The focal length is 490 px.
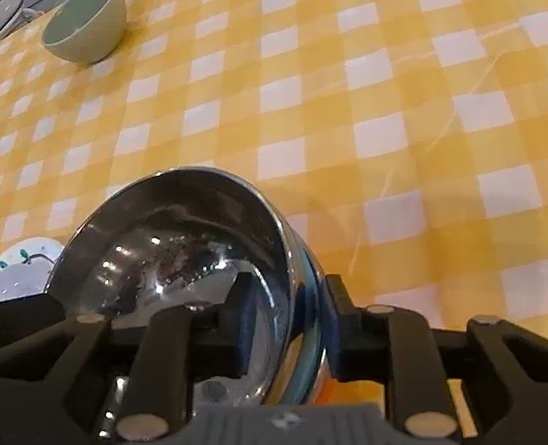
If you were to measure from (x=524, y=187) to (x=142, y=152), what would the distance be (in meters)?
0.268

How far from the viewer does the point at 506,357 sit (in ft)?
0.246

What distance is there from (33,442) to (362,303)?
0.674 feet

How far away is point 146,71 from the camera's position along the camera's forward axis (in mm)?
414

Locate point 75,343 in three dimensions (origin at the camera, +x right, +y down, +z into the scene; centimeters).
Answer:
(-3.6, 2.3, 8.3)

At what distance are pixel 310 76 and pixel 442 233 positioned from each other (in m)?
0.153

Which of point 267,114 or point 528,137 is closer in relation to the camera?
point 528,137

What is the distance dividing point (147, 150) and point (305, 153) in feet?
0.433

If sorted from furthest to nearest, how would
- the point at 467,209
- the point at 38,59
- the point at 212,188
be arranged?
1. the point at 38,59
2. the point at 467,209
3. the point at 212,188

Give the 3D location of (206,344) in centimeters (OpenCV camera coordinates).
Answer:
(-1.3, 2.4, 9.4)

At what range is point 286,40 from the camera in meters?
0.359

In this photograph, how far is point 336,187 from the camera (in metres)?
0.281

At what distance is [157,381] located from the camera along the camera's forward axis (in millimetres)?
71

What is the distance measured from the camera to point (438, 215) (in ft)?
0.811

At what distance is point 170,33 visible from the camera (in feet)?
1.415

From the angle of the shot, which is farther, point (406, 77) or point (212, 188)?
point (406, 77)

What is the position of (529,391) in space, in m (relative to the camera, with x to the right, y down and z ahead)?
(0.037, 0.026, 0.063)

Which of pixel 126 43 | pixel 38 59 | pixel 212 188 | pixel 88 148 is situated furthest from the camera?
pixel 38 59

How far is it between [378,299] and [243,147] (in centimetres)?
14.2

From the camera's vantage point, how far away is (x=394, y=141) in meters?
0.279

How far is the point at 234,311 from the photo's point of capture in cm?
10.5

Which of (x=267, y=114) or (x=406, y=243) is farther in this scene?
(x=267, y=114)

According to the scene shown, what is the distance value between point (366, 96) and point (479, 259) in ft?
0.434
